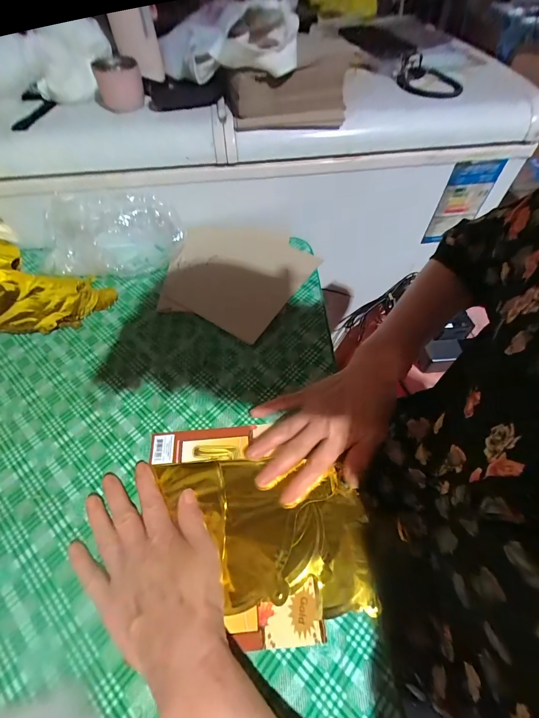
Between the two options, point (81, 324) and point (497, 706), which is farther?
point (81, 324)

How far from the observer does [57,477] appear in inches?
13.05

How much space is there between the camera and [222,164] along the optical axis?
0.488m

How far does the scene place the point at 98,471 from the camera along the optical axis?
1.100ft

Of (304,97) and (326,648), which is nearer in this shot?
(326,648)

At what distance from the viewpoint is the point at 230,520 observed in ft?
0.996

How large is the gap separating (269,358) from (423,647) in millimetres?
335

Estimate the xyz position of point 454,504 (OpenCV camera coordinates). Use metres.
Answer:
(0.143, 0.113, 0.239)

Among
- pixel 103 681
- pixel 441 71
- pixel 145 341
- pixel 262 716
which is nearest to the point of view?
pixel 262 716

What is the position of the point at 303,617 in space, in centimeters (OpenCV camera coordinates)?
(2.9, 21.9, 26.2)

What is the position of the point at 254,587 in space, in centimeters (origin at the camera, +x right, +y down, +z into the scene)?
(-1.3, 20.3, 27.5)

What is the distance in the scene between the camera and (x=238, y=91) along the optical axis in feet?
1.476

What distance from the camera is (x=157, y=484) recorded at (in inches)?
12.51

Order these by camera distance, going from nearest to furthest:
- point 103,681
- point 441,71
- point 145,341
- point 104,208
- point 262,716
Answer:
1. point 262,716
2. point 103,681
3. point 145,341
4. point 104,208
5. point 441,71

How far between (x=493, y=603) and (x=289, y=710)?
6.82 inches

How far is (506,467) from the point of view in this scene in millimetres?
200

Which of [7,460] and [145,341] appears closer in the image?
[7,460]

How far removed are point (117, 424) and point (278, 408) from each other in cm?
19.2

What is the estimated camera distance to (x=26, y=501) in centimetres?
31.9

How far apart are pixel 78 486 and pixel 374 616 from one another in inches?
12.15

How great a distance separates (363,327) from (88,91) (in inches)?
28.25

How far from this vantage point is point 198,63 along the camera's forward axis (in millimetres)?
452

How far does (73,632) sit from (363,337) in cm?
74.0
